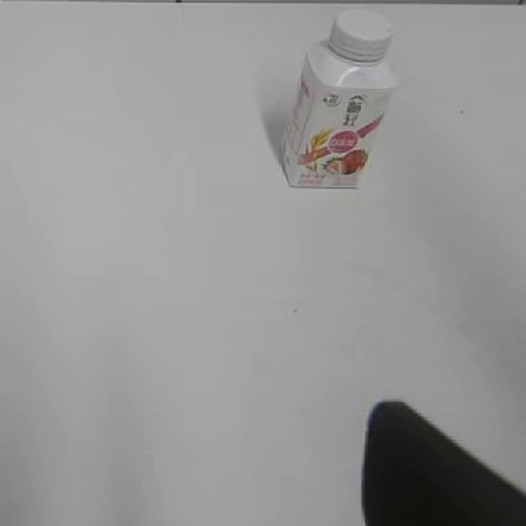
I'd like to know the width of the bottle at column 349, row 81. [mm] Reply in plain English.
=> The span of the bottle at column 349, row 81 from edge to edge is 56 mm.
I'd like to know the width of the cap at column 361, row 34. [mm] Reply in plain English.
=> The span of the cap at column 361, row 34 from edge to edge is 36 mm.
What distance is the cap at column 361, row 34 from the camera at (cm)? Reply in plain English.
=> From the viewpoint of this photo, the cap at column 361, row 34 is 41.5 cm away.
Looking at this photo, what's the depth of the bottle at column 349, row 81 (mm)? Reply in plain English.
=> Looking through the camera, the bottle at column 349, row 81 is about 426 mm away.
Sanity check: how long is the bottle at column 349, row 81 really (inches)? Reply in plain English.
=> At full length, the bottle at column 349, row 81 measures close to 4.8 in.
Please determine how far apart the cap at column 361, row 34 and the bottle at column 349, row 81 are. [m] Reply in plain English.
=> A straight line from the cap at column 361, row 34 to the bottle at column 349, row 81 would be 0.028 m long.
